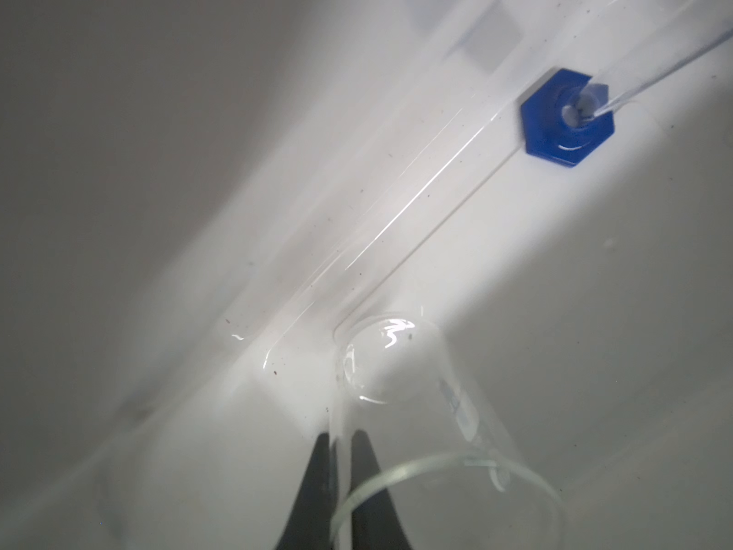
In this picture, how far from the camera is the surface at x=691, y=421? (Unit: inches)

7.3 inches.

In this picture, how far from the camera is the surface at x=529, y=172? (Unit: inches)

6.6 inches.

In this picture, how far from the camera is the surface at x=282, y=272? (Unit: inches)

7.1 inches.

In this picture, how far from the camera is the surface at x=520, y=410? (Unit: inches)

7.3 inches.

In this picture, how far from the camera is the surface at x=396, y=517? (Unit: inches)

2.5 inches.

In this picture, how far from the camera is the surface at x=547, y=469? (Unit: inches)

7.5 inches.

